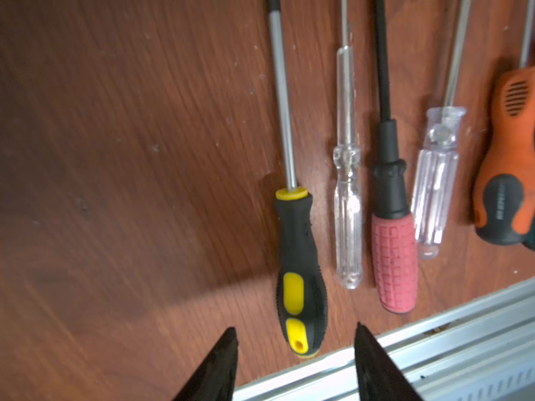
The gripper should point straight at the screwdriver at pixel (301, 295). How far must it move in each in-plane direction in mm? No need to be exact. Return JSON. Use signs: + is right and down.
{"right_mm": 1, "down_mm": -4}
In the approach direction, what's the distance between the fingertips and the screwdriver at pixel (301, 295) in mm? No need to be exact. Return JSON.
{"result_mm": 14}
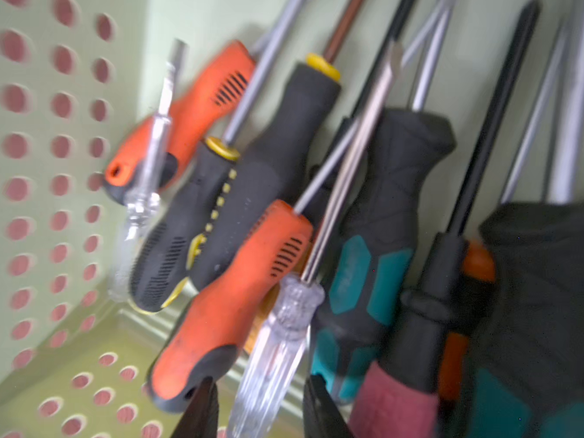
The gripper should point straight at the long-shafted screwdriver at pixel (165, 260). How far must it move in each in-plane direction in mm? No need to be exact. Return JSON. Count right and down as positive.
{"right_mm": -44, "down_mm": -20}
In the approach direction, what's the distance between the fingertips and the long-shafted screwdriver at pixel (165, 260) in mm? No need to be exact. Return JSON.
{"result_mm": 44}
